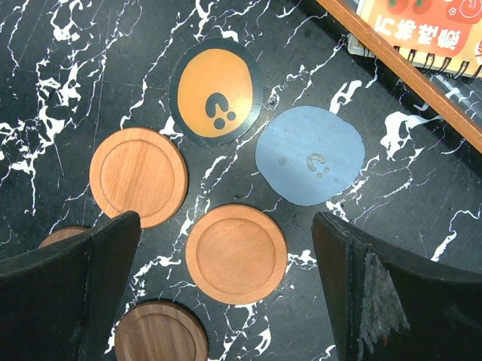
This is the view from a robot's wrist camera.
I'm about to grab the orange-brown coaster at (236, 253). How wide is it (inches)? Answer in JSON. -> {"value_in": 3.5}
